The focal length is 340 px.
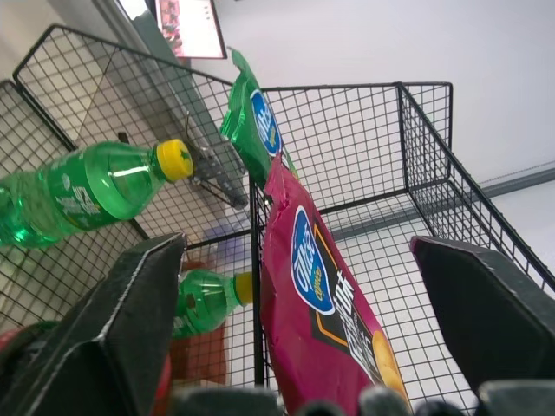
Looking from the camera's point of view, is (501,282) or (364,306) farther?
(364,306)

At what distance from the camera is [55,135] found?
348 millimetres

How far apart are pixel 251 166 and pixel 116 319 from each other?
0.166 metres

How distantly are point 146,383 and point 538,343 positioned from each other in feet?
0.244

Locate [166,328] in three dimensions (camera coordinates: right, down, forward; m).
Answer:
(-0.026, 0.029, 0.082)

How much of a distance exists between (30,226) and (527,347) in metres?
0.289

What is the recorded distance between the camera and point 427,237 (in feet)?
0.321

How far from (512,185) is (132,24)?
81.9 centimetres

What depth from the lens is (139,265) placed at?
74 mm

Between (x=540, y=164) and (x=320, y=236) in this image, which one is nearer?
(x=320, y=236)

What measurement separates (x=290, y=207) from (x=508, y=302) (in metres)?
0.116

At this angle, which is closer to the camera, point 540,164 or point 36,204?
point 36,204

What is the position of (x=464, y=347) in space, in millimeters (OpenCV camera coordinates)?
(44, 32, 78)

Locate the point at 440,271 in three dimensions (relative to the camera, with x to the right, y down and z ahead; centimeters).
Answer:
(4.3, 1.6, 8.8)

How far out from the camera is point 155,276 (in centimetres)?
7.7

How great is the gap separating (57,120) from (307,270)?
1.102ft

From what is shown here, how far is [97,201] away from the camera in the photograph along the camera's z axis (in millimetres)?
237

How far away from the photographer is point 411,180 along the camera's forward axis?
380mm

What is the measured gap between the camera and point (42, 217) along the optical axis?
240mm

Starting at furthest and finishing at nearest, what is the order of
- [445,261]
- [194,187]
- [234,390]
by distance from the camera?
[194,187], [445,261], [234,390]

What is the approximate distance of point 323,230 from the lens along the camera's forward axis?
20.9cm

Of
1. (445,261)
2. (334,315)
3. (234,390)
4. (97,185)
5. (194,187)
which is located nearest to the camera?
(234,390)

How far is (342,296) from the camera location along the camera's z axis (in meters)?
0.193
